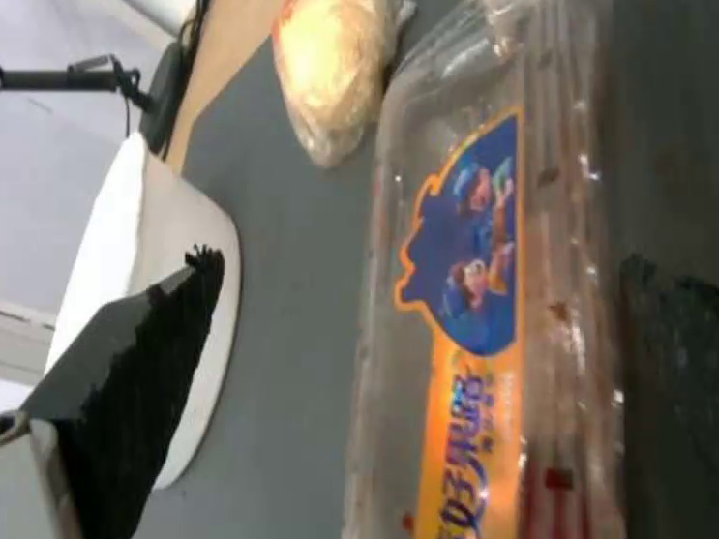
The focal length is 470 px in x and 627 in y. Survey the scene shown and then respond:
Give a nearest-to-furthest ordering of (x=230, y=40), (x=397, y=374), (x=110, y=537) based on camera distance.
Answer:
(x=110, y=537) → (x=397, y=374) → (x=230, y=40)

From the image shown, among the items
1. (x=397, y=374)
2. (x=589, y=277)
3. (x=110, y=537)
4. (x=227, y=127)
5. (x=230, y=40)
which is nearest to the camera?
(x=110, y=537)

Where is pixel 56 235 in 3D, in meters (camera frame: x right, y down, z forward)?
(-0.614, -0.052, 0.986)

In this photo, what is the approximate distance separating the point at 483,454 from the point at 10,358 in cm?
101.0

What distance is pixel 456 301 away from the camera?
15.7 centimetres

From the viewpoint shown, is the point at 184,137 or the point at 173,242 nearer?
the point at 173,242

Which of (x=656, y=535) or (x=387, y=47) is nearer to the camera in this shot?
(x=656, y=535)

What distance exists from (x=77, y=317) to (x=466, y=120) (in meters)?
0.41

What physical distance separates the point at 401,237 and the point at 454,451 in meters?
0.07

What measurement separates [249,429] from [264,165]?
0.17 meters

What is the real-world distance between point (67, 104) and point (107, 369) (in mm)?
1149

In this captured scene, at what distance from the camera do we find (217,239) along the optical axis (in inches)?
14.70

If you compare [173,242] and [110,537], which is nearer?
[110,537]

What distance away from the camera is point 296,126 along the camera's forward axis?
11.82 inches

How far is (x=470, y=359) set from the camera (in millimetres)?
147

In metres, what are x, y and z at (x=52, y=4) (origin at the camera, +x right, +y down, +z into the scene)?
(-0.530, -0.345, 0.839)

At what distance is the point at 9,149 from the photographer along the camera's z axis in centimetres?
95.3

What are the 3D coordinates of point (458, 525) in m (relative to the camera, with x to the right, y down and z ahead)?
(0.029, 0.056, 0.136)

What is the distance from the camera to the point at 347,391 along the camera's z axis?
25.1 cm

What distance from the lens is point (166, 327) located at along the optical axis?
0.10 m

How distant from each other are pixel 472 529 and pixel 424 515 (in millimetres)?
19

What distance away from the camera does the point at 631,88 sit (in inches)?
6.63

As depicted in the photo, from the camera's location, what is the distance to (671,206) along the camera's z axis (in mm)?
149
